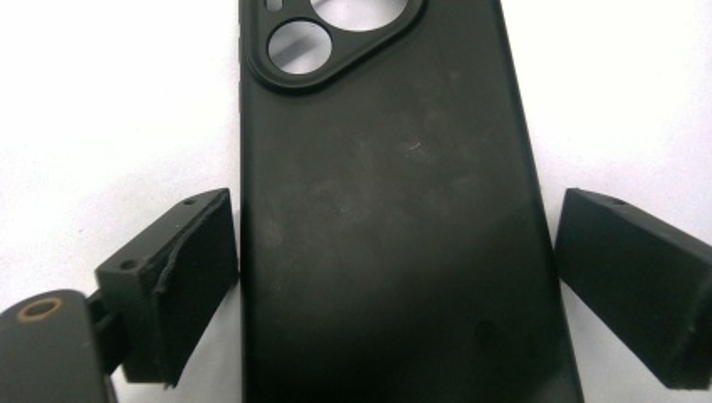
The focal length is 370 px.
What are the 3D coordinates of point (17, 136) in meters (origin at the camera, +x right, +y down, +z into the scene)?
(-0.102, -0.020, 0.109)

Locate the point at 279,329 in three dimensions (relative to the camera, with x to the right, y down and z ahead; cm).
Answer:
(-1.7, 2.8, 7.9)

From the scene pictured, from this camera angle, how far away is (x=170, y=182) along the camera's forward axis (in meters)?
0.105

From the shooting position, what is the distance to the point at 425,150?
94mm

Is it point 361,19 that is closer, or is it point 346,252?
point 346,252

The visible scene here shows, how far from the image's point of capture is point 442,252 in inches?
3.15

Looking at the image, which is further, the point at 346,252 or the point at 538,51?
the point at 538,51

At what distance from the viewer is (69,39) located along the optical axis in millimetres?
117

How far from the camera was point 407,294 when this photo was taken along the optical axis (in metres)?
0.079

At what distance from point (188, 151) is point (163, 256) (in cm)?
5.3

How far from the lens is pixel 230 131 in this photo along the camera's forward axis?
0.108m

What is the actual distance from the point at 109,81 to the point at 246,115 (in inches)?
1.99

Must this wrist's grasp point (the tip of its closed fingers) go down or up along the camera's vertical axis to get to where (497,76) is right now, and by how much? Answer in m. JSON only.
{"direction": "up", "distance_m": 0.036}

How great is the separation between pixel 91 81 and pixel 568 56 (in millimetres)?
149

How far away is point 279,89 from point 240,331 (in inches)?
2.48

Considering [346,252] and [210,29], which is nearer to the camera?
[346,252]

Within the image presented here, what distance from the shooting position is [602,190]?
0.102 m

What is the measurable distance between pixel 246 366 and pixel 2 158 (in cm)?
9.9

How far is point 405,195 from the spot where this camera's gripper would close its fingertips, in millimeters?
20

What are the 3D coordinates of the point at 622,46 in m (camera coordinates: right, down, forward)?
(0.083, -0.049, 0.113)

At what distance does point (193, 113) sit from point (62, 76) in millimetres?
45

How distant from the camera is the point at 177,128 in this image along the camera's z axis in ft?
0.357

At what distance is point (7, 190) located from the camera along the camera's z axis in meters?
0.105

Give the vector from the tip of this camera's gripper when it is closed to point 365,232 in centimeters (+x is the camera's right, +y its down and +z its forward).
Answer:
(-0.8, 0.5, -3.0)

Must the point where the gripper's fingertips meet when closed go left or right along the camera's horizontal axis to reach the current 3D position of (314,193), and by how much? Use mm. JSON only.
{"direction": "left", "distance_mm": 20}
